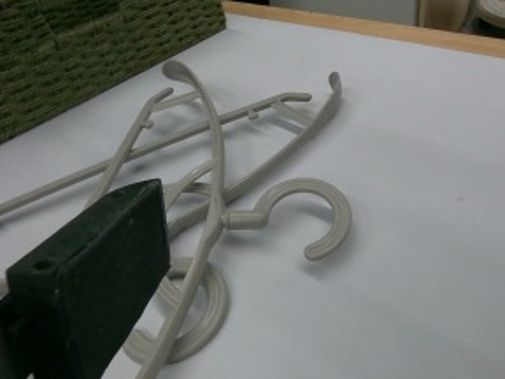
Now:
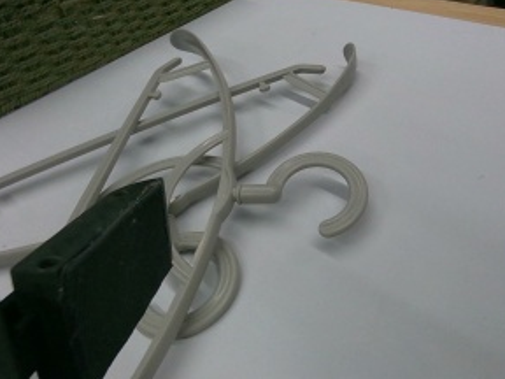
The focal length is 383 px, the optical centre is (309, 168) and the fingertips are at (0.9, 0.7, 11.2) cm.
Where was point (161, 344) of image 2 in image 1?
[152, 367]
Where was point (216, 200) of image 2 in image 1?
[205, 226]
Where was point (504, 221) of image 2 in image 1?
[489, 238]
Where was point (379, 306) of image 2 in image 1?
[365, 325]
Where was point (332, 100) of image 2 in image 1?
[318, 127]
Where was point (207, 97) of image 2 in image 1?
[198, 125]
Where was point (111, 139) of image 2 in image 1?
[104, 167]
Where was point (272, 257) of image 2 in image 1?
[260, 281]
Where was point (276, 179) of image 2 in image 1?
[263, 205]
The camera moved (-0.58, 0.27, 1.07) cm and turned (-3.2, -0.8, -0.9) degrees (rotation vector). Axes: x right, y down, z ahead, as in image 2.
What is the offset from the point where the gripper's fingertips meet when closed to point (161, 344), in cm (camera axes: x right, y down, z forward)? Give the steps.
Match in image 1: (152, 367)
Lens distortion: small
Corrected for the turn = (152, 367) rotated by (3.2, 0.8, 0.9) degrees = (159, 337)
Parallax in y = 337 - 344 = -7 px, too small to triangulate
Depth by eye: about 18.5 cm
Right of the camera = (x - centre x) * depth / focal length = (161 - 309) * 18.5 / 383 = -7.1 cm
Down from the camera = (y - centre y) * depth / focal length = (344 - 168) * 18.5 / 383 = 8.5 cm
From the fingertips = (right, down, depth) - fingertips = (-7.1, 8.5, 18.5) - (0.9, 0.7, 11.2) = (-8.0, 7.8, 7.3) cm
Between the fingers? no
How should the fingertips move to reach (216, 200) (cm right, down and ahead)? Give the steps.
Match in image 1: (205, 226)
Lens distortion: small
Corrected for the turn = (205, 226) rotated by (3.2, 0.8, 0.9) degrees = (211, 203)
Parallax in x = 211 - 216 = -5 px, too small to triangulate
Depth by eye: about 23.9 cm
Right of the camera = (x - centre x) * depth / focal length = (216 - 309) * 23.9 / 383 = -5.8 cm
Down from the camera = (y - centre y) * depth / focal length = (200 - 168) * 23.9 / 383 = 2.0 cm
From the fingertips = (right, down, depth) - fingertips = (-5.8, 2.0, 23.9) - (0.9, 0.7, 11.2) = (-6.7, 1.3, 12.7) cm
Between the fingers? no
